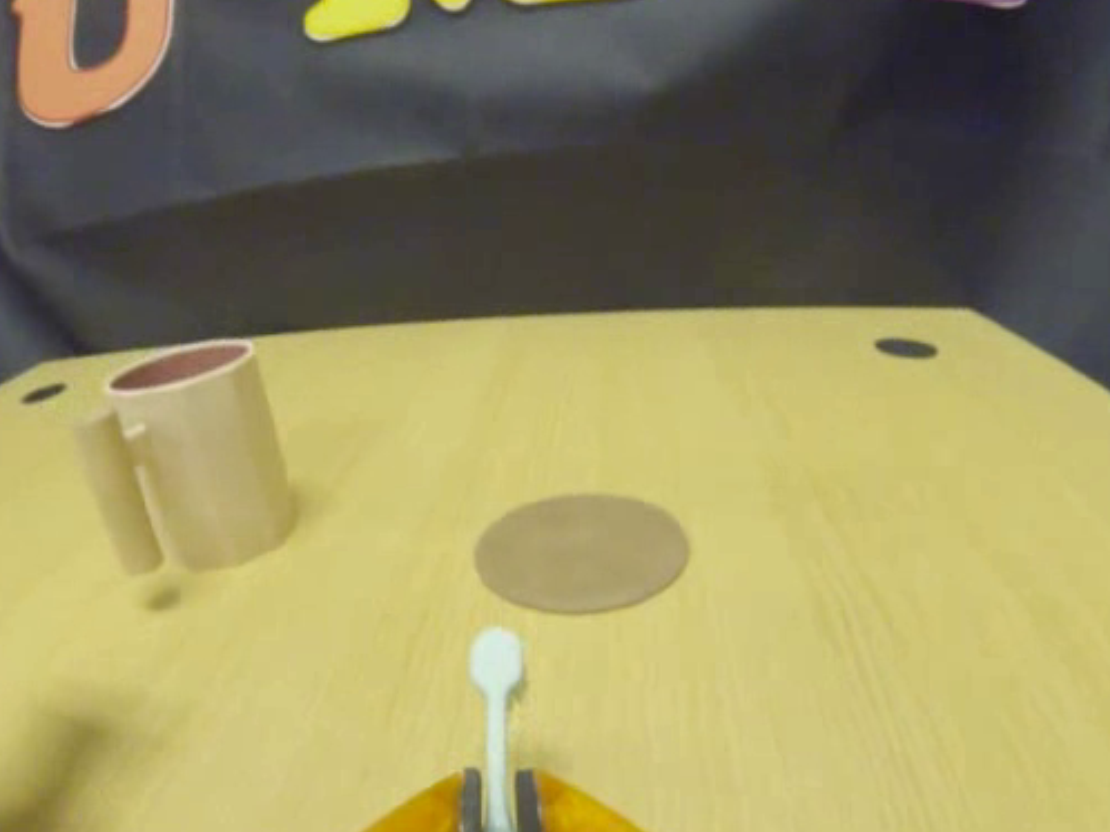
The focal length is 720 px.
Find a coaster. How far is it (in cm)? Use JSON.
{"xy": [582, 552], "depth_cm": 31.8}
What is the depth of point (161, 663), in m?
0.26
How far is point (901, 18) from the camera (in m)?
0.44
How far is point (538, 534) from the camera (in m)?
0.34
